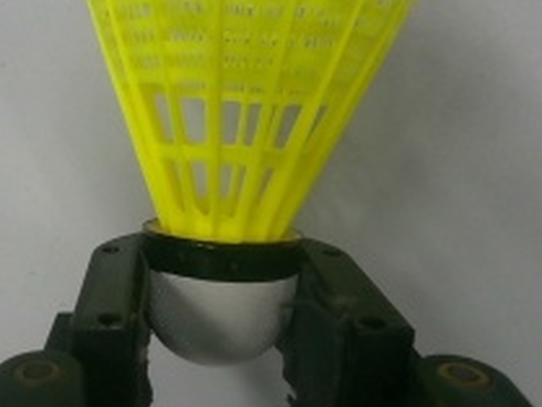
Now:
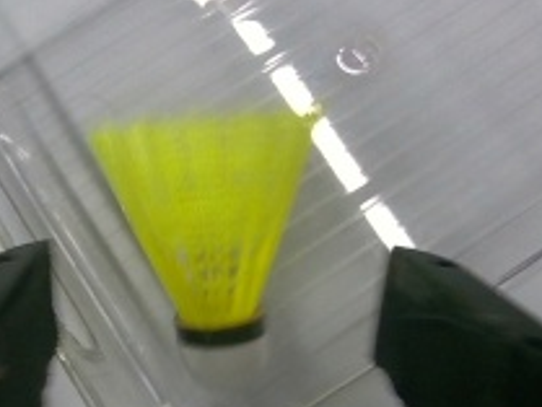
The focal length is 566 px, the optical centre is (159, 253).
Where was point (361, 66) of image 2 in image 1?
out of view
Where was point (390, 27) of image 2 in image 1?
out of view
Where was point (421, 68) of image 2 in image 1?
out of view
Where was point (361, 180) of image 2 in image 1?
out of view
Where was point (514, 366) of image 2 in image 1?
on the gripper
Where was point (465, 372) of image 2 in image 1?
on the gripper
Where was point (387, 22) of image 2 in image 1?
out of view
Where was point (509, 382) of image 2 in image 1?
on the gripper
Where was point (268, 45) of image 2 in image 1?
out of view
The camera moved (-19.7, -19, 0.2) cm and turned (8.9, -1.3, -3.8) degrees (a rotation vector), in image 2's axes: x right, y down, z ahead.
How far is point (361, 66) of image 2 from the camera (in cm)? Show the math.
Match in image 1: out of view, so can't triangulate
Estimated depth ≈ 20.2 cm
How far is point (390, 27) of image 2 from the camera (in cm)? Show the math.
Match in image 1: out of view, so can't triangulate
Estimated depth ≈ 20.4 cm
